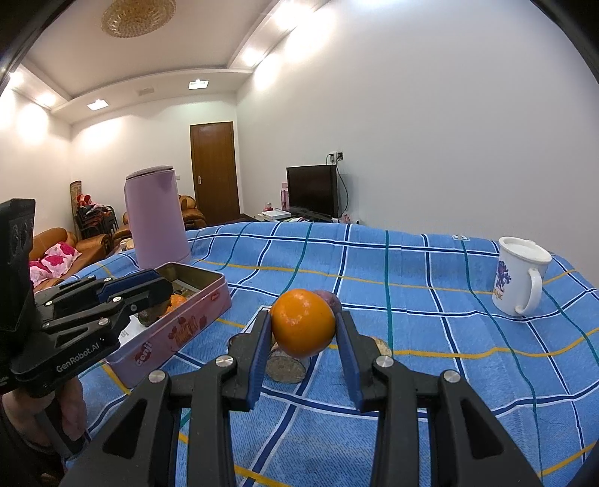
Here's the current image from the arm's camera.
* **which farther the surface at (369,448) or the surface at (192,195):** The surface at (192,195)
* **distance camera to the surface at (260,343):** 0.09 m
* **which farther the surface at (317,432) or the surface at (240,200):** The surface at (240,200)
* **estimated depth of the surface at (157,109):** 3.01 m
